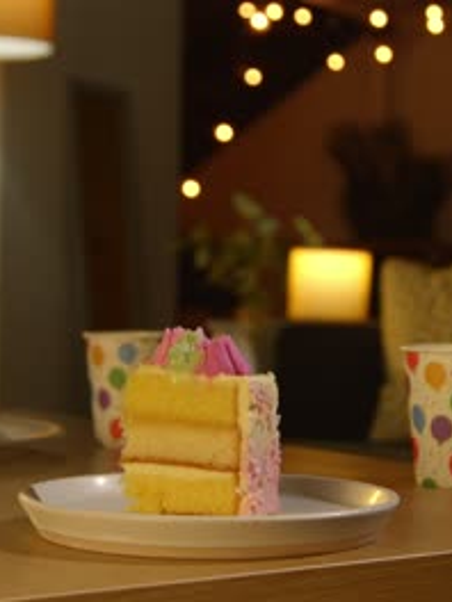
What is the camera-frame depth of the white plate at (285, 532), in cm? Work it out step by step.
Opposite edges: (20, 505), (399, 505)
True size parallel to the image plane ≈ 22.3 cm
Apparent size = 399 − 20 = 379 px
Focal length ≈ 1610 px
Distance = focal length × true size ÷ apparent size = 1610 × 22.3 ÷ 379 = 94.7 cm
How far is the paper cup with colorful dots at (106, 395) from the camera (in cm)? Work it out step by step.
Opposite edges: (115, 330), (115, 448)
True size parallel to the image plane ≈ 12.5 cm
Apparent size = 448 − 330 = 118 px
Distance = focal length × true size ÷ apparent size = 1610 × 12.5 ÷ 118 = 170.6 cm
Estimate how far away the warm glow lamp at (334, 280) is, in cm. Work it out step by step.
Opposite edges: (286, 285), (372, 285)
True size parallel to the image plane ≈ 19.8 cm
Apparent size = 372 − 286 = 86 px
Distance = focal length × true size ÷ apparent size = 1610 × 19.8 ÷ 86 = 370.7 cm
